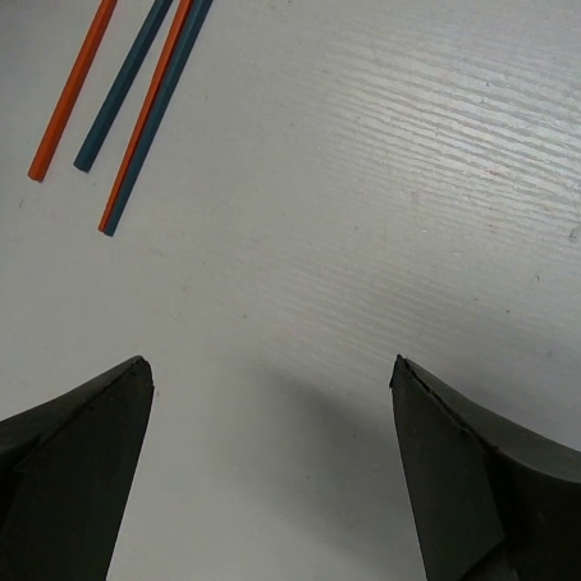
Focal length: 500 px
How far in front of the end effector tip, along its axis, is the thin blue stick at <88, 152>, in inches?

The along-axis distance from the fingertips to the thin blue stick at <88, 152> works out to 6.3 inches.

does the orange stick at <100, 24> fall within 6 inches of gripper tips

no

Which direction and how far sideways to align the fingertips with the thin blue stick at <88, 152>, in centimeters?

The arm's lateral step to align the jaws with the thin blue stick at <88, 152> is 10.6 centimeters left.

